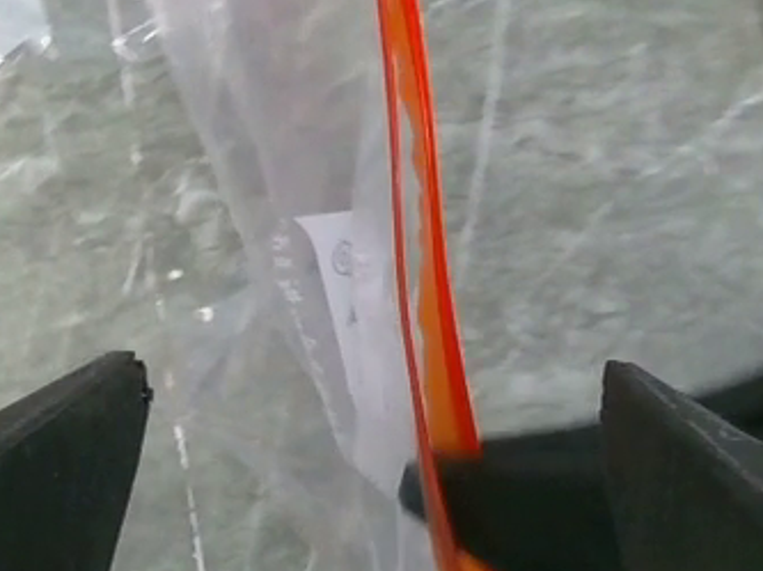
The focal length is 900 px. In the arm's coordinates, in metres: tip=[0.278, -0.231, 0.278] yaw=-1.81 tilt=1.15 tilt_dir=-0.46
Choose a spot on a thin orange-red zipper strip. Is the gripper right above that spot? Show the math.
Thin orange-red zipper strip: pixel (438, 393)
Going straight down, the gripper lands at: (120, 427)
Offset right in the image ≈ 0.034 m
Offset up in the image ≈ 0.002 m
Image right, in the arm's axes = (cos(yaw), sin(yaw)) = (cos(-1.81), sin(-1.81)) = (-0.237, -0.972)
Image up, in the arm's axes = (-sin(yaw), cos(yaw)) = (0.972, -0.237)
Move = offset right * image right + offset up * image up = 0.034 * (-0.237, -0.972) + 0.002 * (0.972, -0.237) = (-0.006, -0.034) m
New position = tip + move = (0.278, -0.231) + (-0.006, -0.034) = (0.272, -0.265) m
Distance to move = sqrt((-0.006)^2 + (-0.034)^2) = 0.035 m
Lined up (within 0.02 m)? 0.035 >= 0.02, so no
